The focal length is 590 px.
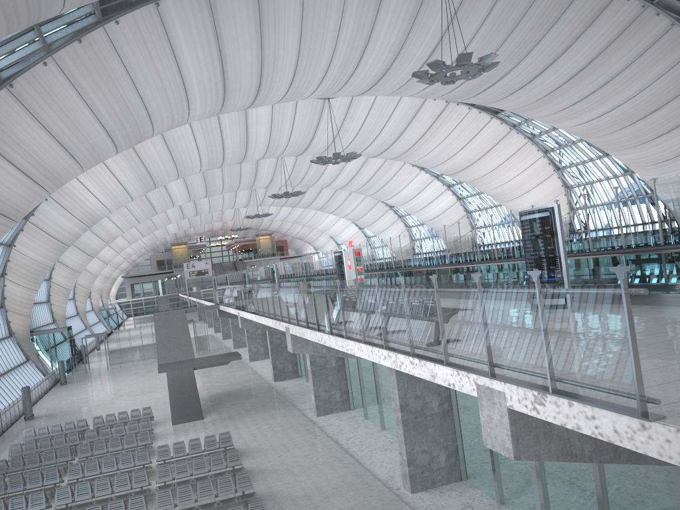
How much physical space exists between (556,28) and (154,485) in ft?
98.1

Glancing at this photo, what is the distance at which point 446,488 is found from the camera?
52.6 feet

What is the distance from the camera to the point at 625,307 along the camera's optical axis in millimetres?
4070

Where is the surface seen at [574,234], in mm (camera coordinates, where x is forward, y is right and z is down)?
(13678, 5437, -470)

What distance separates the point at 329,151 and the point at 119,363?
86.7ft

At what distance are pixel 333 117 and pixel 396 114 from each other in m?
5.32

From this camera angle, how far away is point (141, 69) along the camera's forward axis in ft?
86.9

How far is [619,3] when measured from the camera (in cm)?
3142

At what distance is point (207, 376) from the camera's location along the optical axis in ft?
130

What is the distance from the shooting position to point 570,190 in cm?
5577

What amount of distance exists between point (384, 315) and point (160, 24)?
70.2 feet

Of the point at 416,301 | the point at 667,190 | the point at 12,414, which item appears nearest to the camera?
the point at 416,301

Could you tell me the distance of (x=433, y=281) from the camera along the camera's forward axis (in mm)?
6859

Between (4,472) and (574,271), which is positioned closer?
(574,271)

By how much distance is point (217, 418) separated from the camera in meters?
27.2

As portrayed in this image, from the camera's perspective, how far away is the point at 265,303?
59.4 feet

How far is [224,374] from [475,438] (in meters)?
26.9

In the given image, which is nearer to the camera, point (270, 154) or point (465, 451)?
point (465, 451)

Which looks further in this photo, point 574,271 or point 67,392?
point 67,392

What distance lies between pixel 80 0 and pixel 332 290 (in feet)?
37.9

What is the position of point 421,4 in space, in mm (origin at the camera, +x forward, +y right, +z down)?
(29094, 4019, -12385)

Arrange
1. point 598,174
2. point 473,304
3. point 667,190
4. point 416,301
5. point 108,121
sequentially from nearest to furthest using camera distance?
1. point 473,304
2. point 416,301
3. point 667,190
4. point 108,121
5. point 598,174

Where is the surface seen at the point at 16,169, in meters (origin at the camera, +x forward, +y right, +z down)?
(26.63, -14.64, -3.89)
